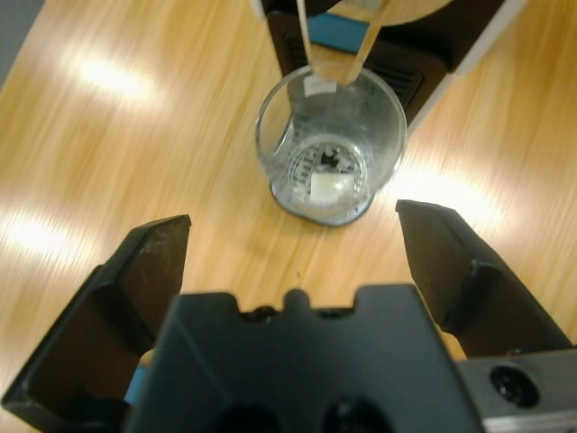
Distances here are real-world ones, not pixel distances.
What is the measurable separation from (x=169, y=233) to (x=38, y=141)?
0.913 ft

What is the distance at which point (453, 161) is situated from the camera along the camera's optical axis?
0.223 metres

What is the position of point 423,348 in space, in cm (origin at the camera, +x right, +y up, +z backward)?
(2.2, -2.0, -4.6)

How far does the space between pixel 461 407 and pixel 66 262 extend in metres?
0.319

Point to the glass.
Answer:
(331, 153)

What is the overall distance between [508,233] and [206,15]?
333 mm

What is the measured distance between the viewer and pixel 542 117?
21.8cm

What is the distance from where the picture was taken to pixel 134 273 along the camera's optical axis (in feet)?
0.257

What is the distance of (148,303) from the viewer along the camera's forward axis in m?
0.083

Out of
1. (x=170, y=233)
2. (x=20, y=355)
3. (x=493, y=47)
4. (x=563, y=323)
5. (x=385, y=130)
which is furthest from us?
(x=20, y=355)

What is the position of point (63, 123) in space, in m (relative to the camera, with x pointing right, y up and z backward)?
(-0.228, 0.109, -0.260)

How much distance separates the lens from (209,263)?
9.34 inches

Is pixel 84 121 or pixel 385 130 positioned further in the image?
pixel 84 121

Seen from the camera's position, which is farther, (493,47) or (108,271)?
(493,47)

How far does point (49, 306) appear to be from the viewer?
0.816ft

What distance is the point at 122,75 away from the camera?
257 mm

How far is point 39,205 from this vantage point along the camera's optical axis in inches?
10.08

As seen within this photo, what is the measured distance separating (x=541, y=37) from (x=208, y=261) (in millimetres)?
353
